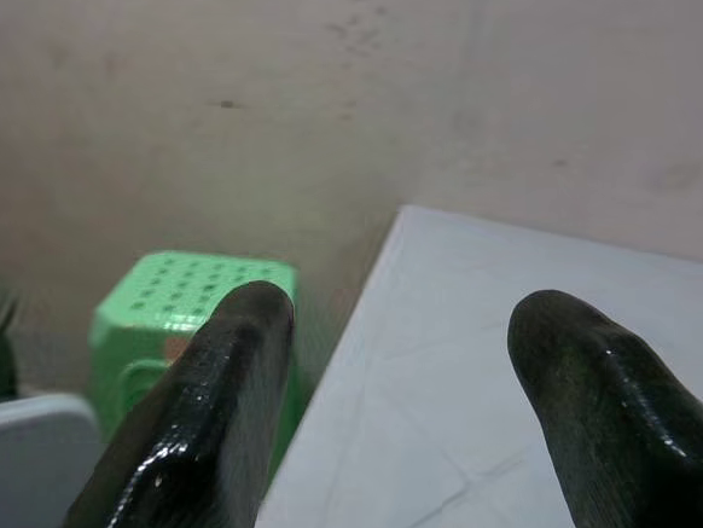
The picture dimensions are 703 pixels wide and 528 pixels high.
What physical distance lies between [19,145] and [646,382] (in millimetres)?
1174

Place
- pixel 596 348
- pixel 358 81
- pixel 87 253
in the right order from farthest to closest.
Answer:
pixel 87 253, pixel 358 81, pixel 596 348

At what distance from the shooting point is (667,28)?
812mm

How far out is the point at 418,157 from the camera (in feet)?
2.83

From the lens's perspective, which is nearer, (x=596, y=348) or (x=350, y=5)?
(x=596, y=348)

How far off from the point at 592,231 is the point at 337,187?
1.527 ft

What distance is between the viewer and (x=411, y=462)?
26.5 cm

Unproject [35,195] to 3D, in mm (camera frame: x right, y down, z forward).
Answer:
(-640, -140, 1017)

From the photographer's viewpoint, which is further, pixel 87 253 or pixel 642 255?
pixel 87 253

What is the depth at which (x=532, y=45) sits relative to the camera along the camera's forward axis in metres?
0.81

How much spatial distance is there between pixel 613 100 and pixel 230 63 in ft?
2.17

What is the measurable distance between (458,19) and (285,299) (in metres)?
0.84

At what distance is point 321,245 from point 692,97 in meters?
0.70

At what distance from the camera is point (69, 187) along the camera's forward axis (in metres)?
0.99

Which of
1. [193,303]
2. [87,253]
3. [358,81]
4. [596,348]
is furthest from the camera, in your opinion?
[87,253]

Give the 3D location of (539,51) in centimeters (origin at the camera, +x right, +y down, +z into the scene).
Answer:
(31.6, -35.8, 81.4)

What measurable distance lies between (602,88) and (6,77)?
3.530 ft

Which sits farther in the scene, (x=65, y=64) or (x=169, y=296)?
(x=65, y=64)

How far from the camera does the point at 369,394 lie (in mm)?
319

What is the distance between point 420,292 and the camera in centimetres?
49.9

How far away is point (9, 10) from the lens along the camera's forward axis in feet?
2.93

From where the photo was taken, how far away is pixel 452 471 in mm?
263

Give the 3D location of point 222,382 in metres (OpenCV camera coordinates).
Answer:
(-0.017, 0.015, 0.064)
